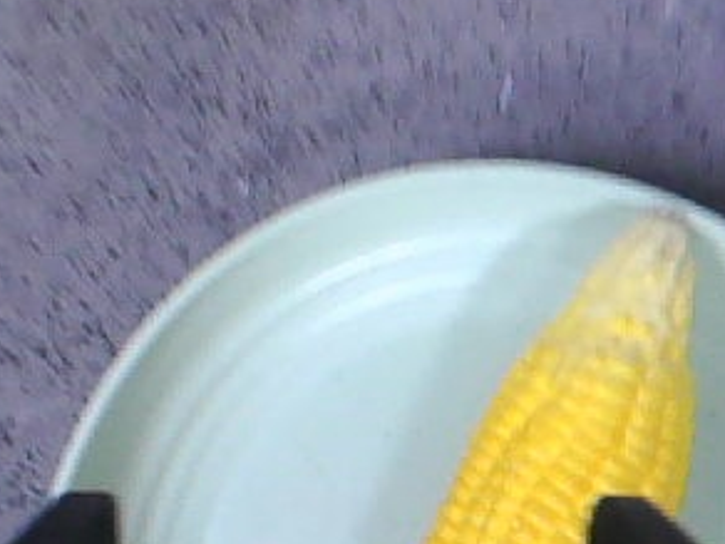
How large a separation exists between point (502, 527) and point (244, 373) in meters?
0.078

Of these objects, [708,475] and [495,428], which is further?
[708,475]

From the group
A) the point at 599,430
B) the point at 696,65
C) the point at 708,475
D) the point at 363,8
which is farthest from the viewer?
the point at 363,8

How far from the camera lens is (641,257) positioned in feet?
0.812

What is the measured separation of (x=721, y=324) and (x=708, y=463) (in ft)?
0.100

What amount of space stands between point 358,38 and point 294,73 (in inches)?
0.72

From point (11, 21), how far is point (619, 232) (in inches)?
6.82

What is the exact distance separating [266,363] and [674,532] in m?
0.178

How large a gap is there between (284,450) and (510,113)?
9.6 centimetres

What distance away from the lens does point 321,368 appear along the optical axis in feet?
0.933

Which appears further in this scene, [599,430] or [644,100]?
[644,100]

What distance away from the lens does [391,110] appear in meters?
0.302

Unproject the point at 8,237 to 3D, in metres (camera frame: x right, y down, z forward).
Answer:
(-0.091, -0.009, 0.318)

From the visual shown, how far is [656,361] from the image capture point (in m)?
0.237

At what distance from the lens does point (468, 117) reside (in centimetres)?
29.7

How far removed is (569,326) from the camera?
24.5 cm

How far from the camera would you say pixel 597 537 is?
118mm

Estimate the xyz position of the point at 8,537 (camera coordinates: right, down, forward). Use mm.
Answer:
(-87, 65, 303)

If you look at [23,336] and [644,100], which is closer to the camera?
[644,100]

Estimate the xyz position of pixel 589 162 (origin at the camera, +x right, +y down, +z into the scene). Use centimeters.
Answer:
(5.3, -2.6, 28.9)

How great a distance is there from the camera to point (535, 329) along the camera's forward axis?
0.906ft

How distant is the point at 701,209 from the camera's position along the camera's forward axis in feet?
0.922

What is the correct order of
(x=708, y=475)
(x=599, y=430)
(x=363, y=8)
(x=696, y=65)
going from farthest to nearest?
(x=363, y=8) > (x=696, y=65) > (x=708, y=475) > (x=599, y=430)
